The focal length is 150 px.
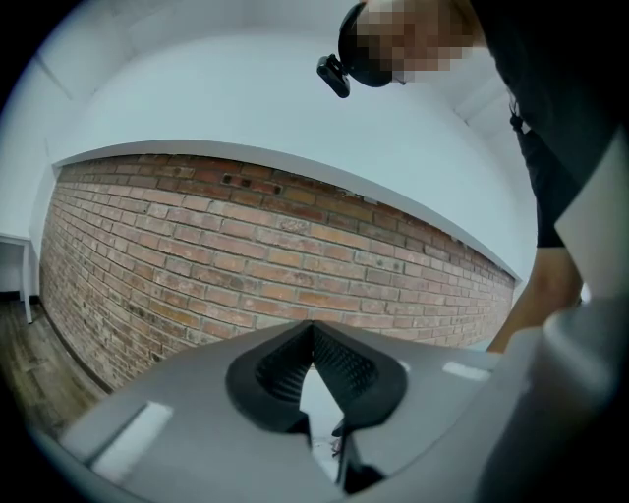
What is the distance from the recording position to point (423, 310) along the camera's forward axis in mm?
558

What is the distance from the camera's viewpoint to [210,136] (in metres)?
0.306

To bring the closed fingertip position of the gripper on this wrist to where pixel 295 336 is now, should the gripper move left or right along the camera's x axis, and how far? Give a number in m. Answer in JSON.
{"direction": "left", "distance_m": 0.020}

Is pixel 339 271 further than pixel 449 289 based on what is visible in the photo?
No

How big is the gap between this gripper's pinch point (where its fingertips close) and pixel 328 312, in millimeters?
397

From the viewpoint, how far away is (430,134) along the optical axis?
1.682 feet

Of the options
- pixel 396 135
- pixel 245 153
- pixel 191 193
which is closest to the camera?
pixel 245 153

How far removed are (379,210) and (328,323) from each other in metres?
0.550

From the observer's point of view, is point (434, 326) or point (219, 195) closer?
point (219, 195)

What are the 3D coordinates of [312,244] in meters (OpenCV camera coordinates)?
(-0.008, -0.021, 0.479)

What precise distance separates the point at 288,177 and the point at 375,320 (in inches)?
24.14

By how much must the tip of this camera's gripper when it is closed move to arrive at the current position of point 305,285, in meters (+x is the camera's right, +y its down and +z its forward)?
(-0.038, 0.058, 0.354)

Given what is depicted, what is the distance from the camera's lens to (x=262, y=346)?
6.5 centimetres

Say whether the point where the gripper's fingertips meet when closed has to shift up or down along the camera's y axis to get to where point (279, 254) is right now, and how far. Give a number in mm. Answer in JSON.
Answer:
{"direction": "up", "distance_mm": 39}

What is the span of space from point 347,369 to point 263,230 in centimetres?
44.3

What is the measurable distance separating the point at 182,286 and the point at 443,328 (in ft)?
3.864

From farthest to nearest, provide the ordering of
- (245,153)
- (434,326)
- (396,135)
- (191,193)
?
(434,326) > (396,135) > (191,193) > (245,153)

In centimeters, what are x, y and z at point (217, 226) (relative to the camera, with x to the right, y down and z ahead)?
(-30.8, -7.7, 42.1)

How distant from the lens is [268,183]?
465 mm

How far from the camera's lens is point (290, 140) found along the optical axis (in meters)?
0.352

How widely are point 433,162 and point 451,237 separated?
41.9cm

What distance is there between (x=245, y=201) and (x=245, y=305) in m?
0.330

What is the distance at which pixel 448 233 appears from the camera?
57.1 cm

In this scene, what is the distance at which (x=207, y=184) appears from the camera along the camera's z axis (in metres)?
0.421

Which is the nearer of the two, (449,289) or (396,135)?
(396,135)

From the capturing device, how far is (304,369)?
9.2 cm

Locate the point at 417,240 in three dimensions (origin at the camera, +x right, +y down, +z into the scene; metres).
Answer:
(0.452, -0.045, 0.575)
